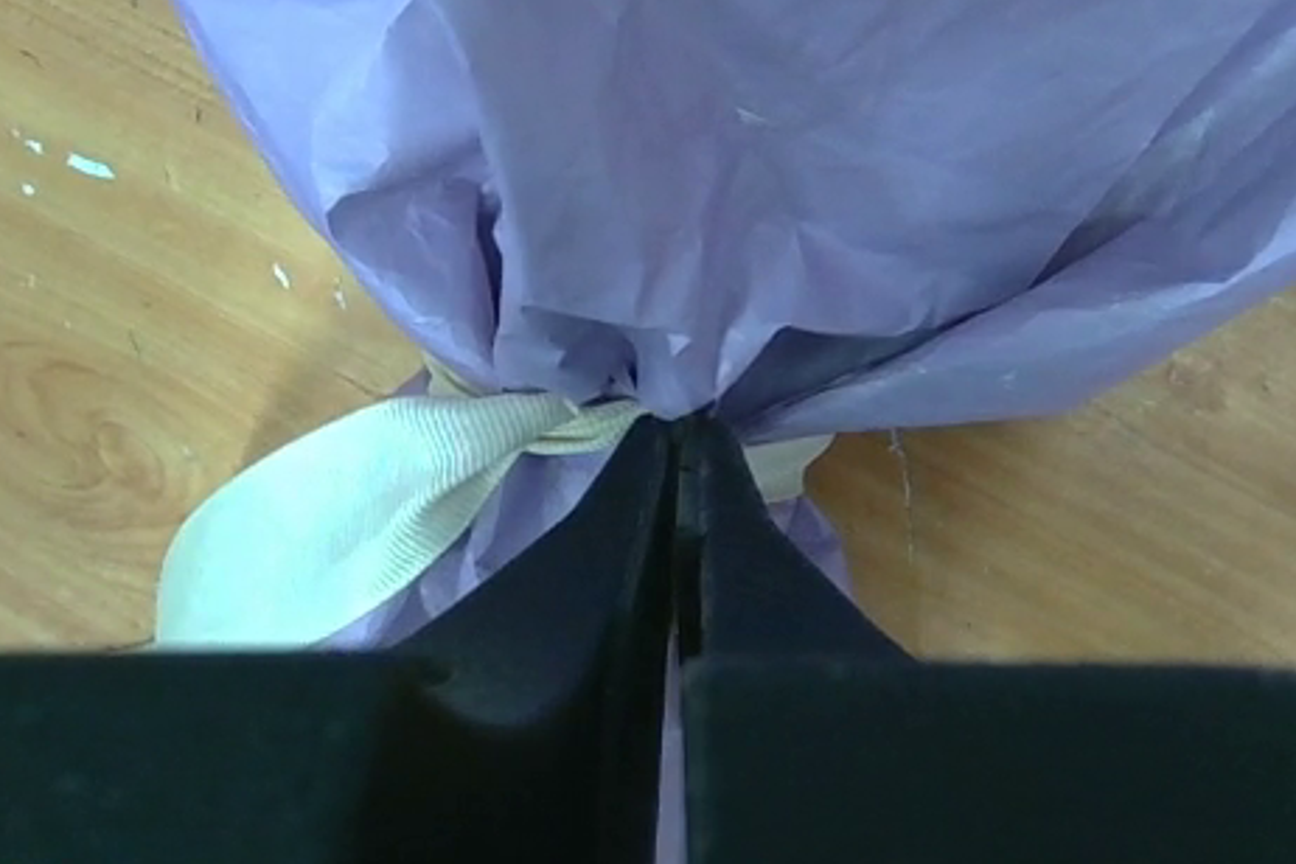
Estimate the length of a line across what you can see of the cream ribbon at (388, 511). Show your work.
Physical span ≈ 2.3 cm
Edges: (330, 424), (425, 566)
Span in the image = √((425 − 330)² + (566 − 424)²) = 171 px
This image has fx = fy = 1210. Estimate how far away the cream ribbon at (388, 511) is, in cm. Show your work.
Depth = focal length × physical span / span in the image = 1210 × 2.3 / 171 = 16.3 cm
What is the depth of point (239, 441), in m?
0.20
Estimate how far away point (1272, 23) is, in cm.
15.0
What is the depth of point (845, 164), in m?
0.16
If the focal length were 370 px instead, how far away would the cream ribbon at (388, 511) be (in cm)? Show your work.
Depth = focal length × physical span / span in the image = 370 × 2.3 / 171 = 5.0 cm
